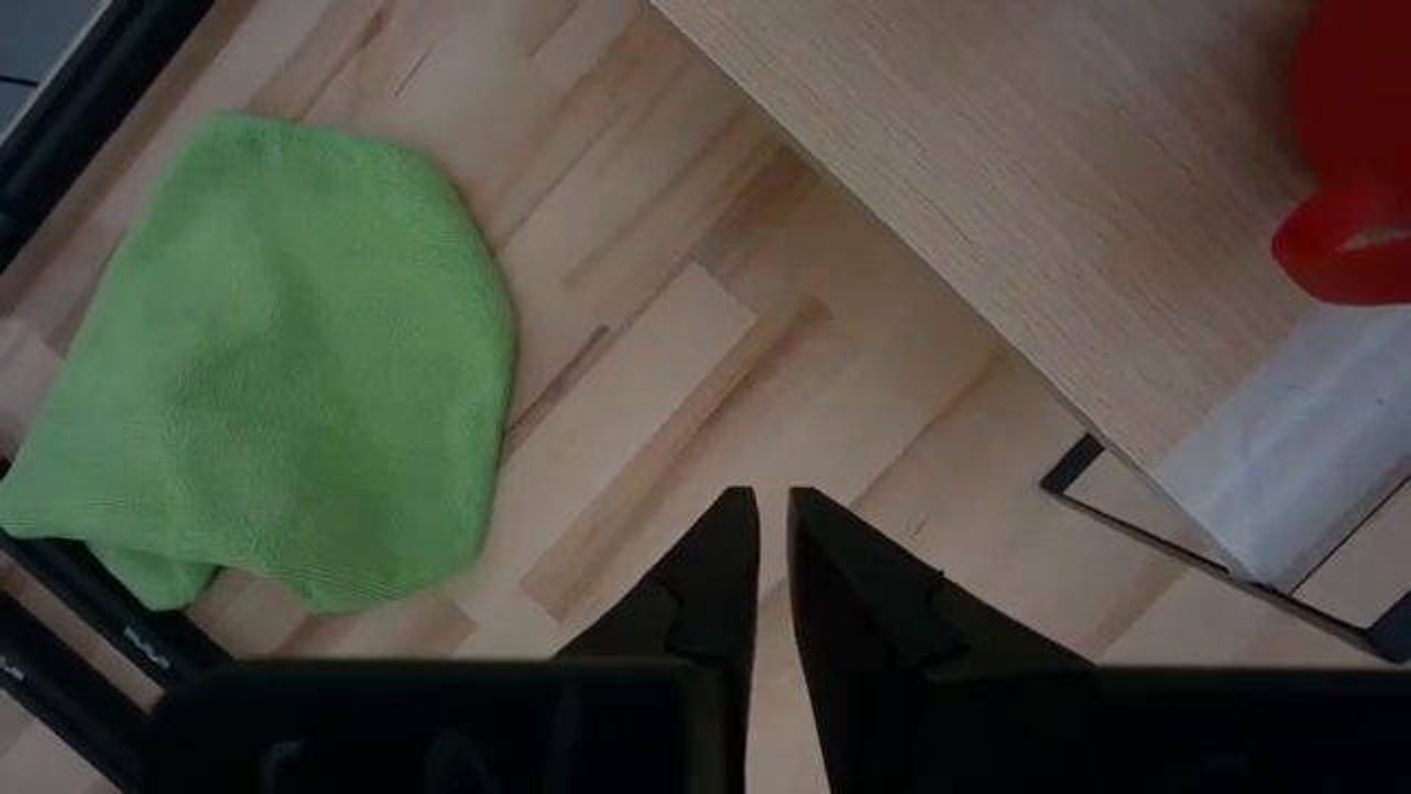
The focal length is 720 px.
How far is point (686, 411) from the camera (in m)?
0.340
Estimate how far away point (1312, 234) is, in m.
0.153
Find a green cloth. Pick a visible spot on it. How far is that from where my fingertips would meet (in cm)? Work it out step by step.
Where the fingertips would meet: pixel (777, 528), depth: about 11.0 cm
Green cloth: pixel (267, 433), depth: about 30.9 cm
Ahead = object depth - fingertip depth = 30.9 - 11.0 = 19.9 cm
Right of the fingertips: about -20.4 cm
Down from the fingertips: about -0.6 cm
Straight-line distance = sqrt(ahead^2 + right^2 + down^2) = sqrt(19.9^2 + (-20.4)^2 + (-0.6)^2) = 28.5 cm
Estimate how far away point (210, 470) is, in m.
0.293
